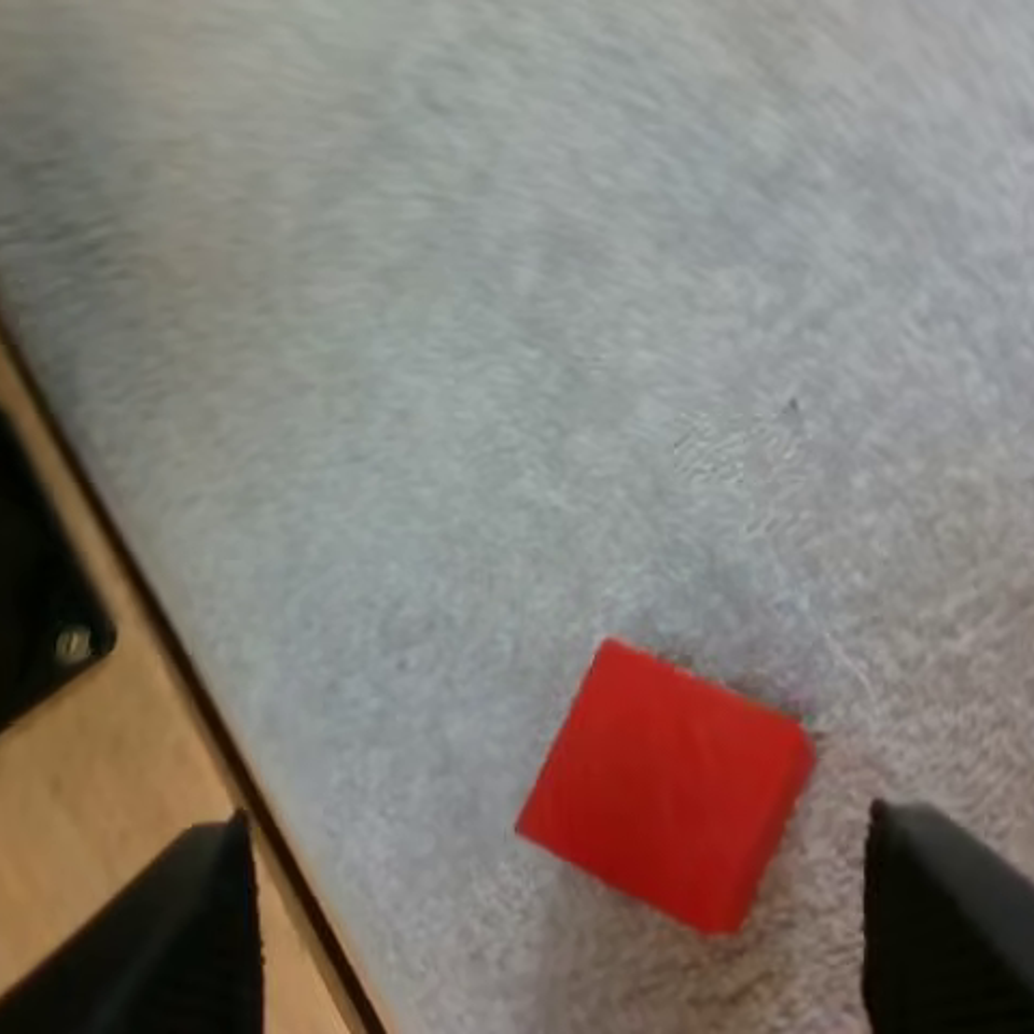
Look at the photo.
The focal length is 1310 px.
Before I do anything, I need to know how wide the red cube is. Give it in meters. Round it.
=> About 0.04 meters.
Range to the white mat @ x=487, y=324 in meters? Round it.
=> About 0.30 meters.
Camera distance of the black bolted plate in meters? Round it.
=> About 0.32 meters.
